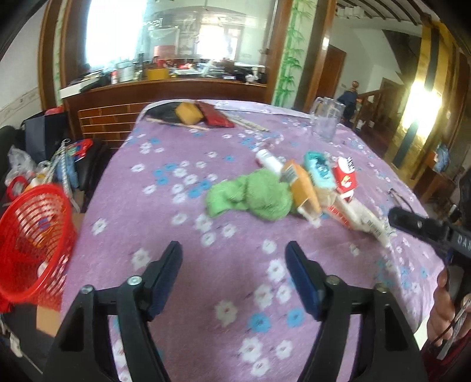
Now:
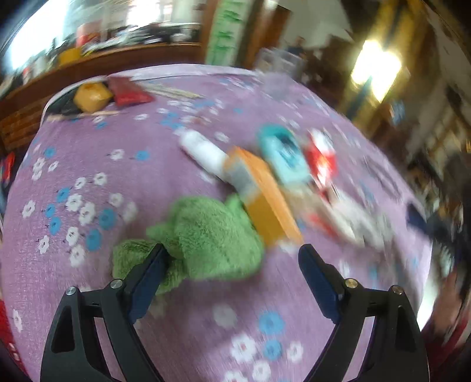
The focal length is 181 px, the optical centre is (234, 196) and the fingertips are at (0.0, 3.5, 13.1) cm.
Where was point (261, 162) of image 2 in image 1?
[304, 171]
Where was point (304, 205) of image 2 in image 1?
[328, 202]
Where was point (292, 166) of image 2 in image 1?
[323, 176]
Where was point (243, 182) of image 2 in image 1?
[291, 176]
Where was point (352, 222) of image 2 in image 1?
[363, 218]
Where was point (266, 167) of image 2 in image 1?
[306, 173]
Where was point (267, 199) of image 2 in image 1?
[304, 184]
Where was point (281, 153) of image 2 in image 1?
[317, 168]
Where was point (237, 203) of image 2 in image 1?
[286, 185]
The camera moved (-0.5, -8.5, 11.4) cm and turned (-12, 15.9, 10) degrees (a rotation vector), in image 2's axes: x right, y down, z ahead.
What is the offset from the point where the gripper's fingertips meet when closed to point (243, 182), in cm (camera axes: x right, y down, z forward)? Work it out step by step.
Match in image 1: (291, 176)
Lens distortion: small
Corrected for the turn = (291, 176) rotated by (12, -15.9, -10) degrees = (233, 132)
Shift in y = 132 − 182 = -50 px
Pixels from centre = 132 − 196 = -64 px
Depth = (focal length × move down − pixels from centre × move ahead) / shift = (181 × (-8.5) − (-64) × 11.4) / (-50) = (-1538.5 − (-729.6)) / (-50) = -808.9 / (-50) = 16.2 cm
Right of the camera = (x − centre x) × depth / focal length = (243 − 234) × 16.2 / 181 = 0.8 cm
Down from the camera = (y − centre y) × depth / focal length = (182 − 196) × 16.2 / 181 = -1.3 cm
From the fingertips = (right, down, depth) − fingertips = (0.8, -1.3, 16.2) − (0.0, 3.5, 13.1) = (0.8, -4.8, 3.1) cm
If I closed now, would that point be between the fingertips? no
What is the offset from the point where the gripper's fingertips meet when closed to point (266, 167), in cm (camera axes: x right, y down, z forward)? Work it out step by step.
Match in image 1: (306, 173)
Lens distortion: small
Corrected for the turn = (306, 173) rotated by (12, -15.9, -10) degrees = (247, 128)
Shift in y = 128 − 167 = -39 px
Pixels from centre = 128 − 196 = -68 px
Depth = (focal length × move down − pixels from centre × move ahead) / shift = (181 × (-8.5) − (-68) × 11.4) / (-39) = (-1538.5 − (-775.2)) / (-39) = -763.3 / (-39) = 19.6 cm
Right of the camera = (x − centre x) × depth / focal length = (266 − 234) × 19.6 / 181 = 3.5 cm
Down from the camera = (y − centre y) × depth / focal length = (167 − 196) × 19.6 / 181 = -3.1 cm
From the fingertips = (right, down, depth) − fingertips = (3.5, -3.1, 19.6) − (0.0, 3.5, 13.1) = (3.5, -6.6, 6.5) cm
If I closed now, would that point be between the fingertips? no
